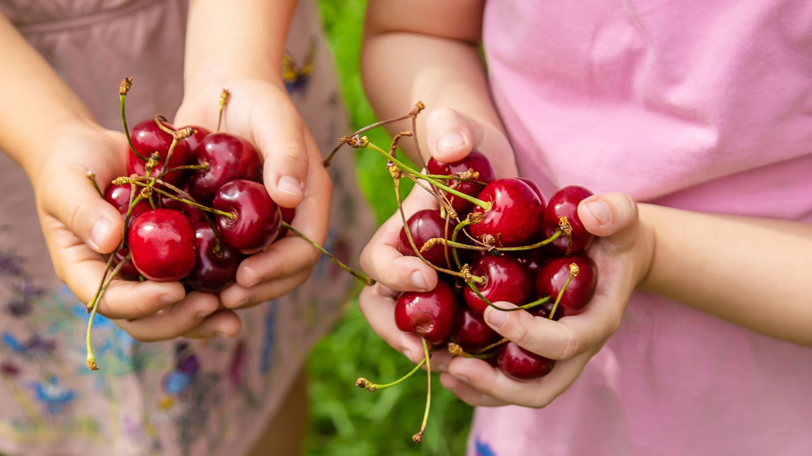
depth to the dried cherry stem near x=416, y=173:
45.8 centimeters
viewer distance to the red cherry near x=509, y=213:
44.3 centimeters
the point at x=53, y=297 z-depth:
59.8 centimeters
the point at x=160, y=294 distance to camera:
45.1 centimeters
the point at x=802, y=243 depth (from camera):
46.9 centimeters
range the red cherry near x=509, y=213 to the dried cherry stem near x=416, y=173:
3.9 centimeters
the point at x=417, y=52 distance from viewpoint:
52.6 centimeters
